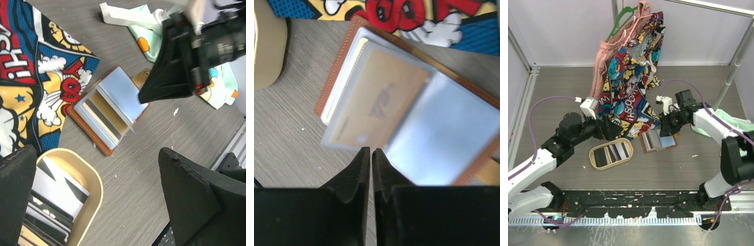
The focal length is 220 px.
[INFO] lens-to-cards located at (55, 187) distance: 29 centimetres
